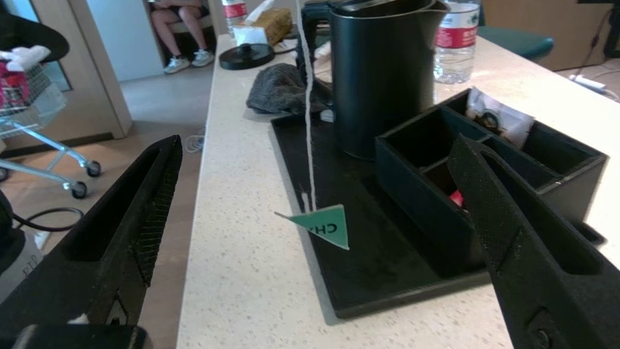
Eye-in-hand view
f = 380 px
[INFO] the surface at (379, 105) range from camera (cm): 46.5
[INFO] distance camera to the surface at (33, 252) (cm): 41.6
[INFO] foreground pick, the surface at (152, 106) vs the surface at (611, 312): surface at (611, 312)
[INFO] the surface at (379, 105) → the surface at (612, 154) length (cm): 26.9
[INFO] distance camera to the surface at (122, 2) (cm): 305.9
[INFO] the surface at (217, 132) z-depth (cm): 62.4
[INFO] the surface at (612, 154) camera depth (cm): 45.4
